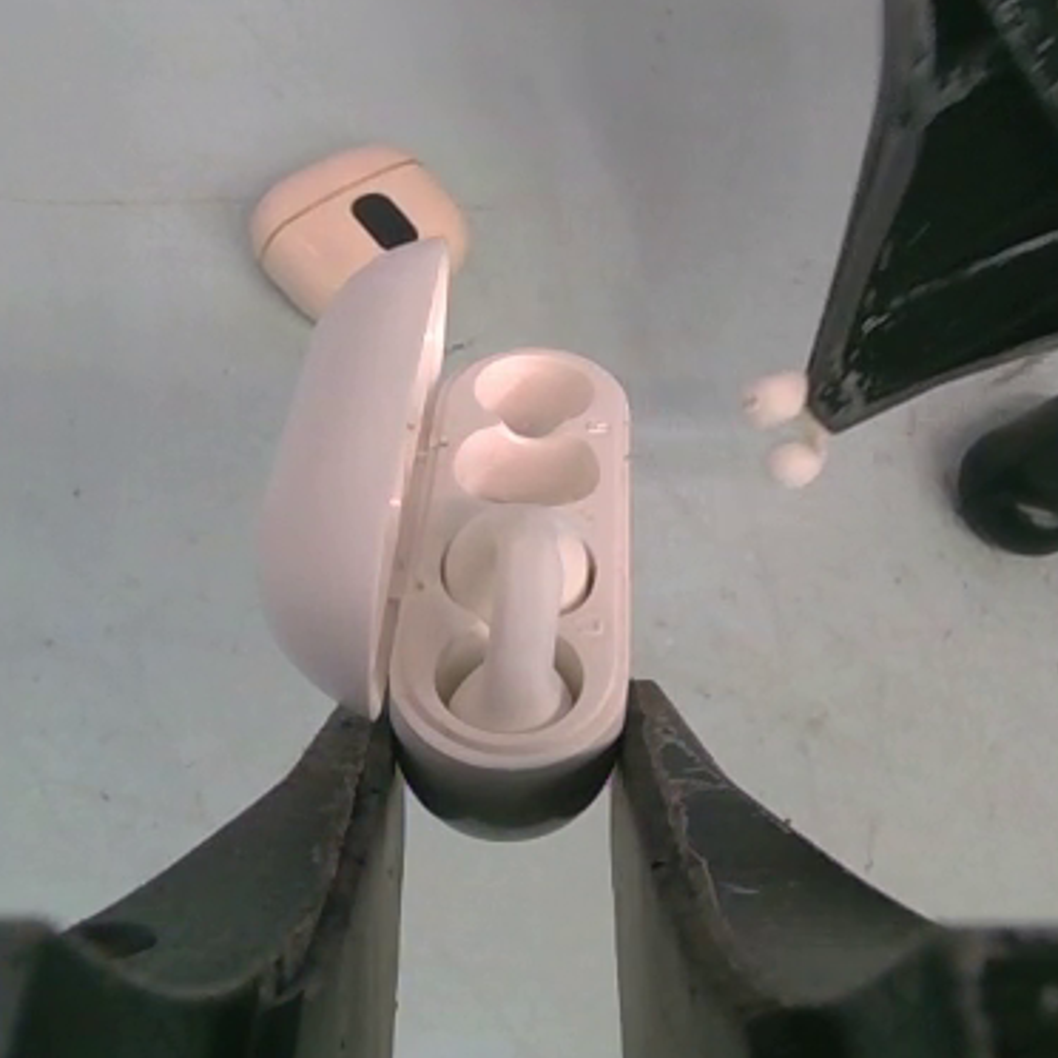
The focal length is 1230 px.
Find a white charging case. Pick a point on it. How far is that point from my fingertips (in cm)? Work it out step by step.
Where the fingertips would meet: pixel (520, 706), depth ≈ 14.9 cm
White charging case: pixel (410, 456), depth ≈ 12.8 cm
Forward = object depth - fingertip depth = 12.8 - 14.9 = -2.1 cm
Right of the fingertips ≈ -1.1 cm
Down from the fingertips ≈ -2.9 cm
Distance = √(forward² + right² + down²) = √((-2.1)² + (-1.1)² + (-2.9)²) = 3.7 cm
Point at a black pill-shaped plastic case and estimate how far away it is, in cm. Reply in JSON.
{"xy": [1056, 470], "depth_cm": 34.4}
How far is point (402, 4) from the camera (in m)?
0.384
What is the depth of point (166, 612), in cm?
27.6
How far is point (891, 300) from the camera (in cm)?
26.0
